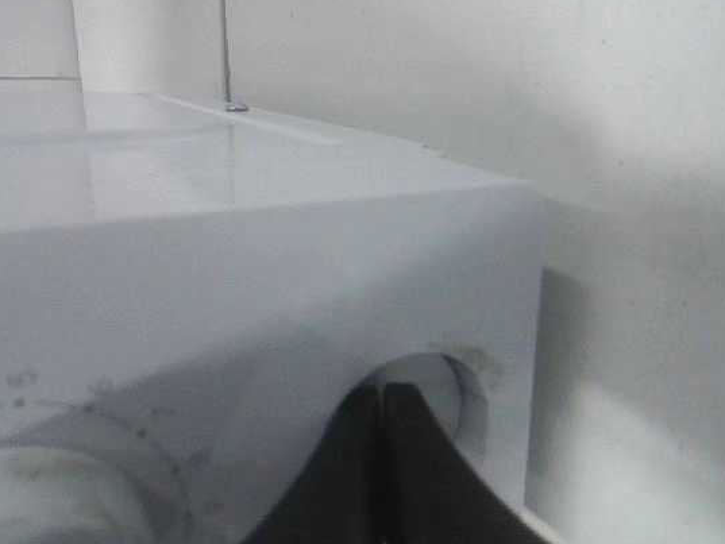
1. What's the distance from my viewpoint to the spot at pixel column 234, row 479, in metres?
It's roughly 0.099 metres from the lens.
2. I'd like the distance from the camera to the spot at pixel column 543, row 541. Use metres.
Close to 0.075 metres.
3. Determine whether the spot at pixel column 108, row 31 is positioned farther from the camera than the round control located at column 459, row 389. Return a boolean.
true
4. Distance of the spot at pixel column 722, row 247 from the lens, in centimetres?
It's roughly 10.6 centimetres from the lens.
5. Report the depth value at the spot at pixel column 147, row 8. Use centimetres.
Close to 46.4 centimetres.
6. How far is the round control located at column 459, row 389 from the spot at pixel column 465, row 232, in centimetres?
About 3.2 centimetres.
